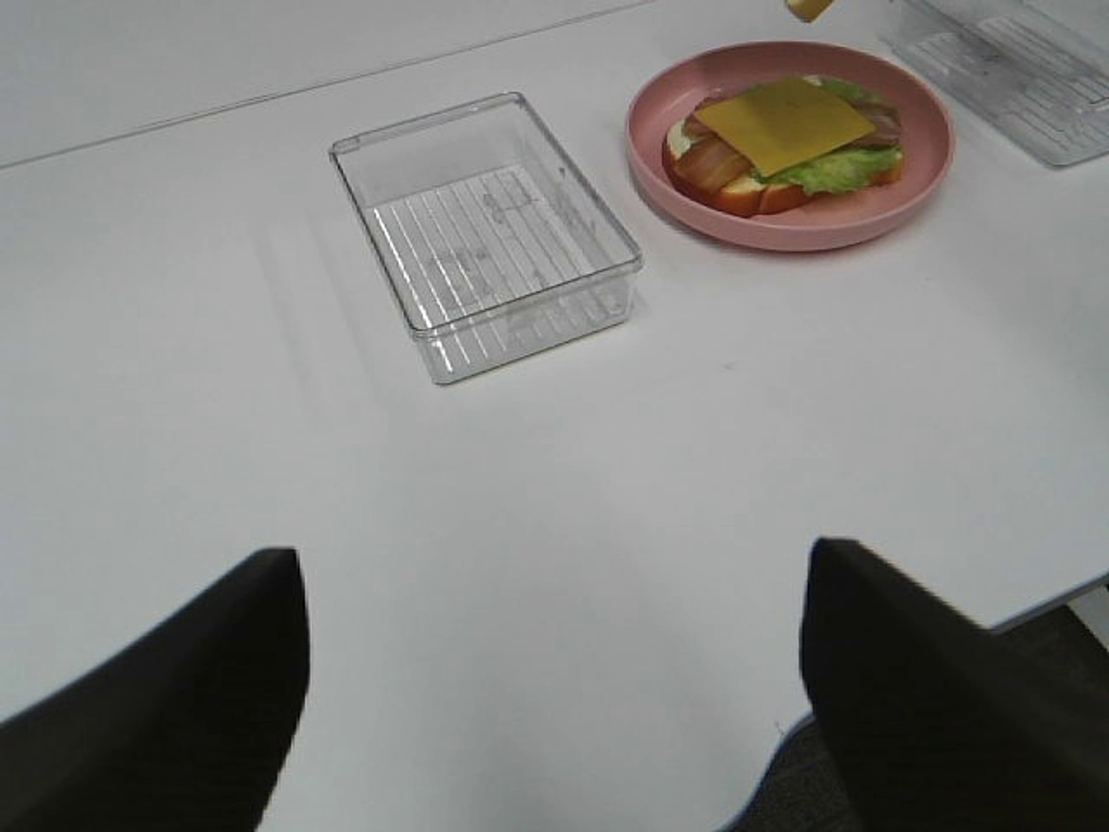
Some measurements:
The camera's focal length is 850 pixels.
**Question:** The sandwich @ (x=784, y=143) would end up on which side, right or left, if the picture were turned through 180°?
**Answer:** left

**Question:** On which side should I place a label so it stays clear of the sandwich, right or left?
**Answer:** left

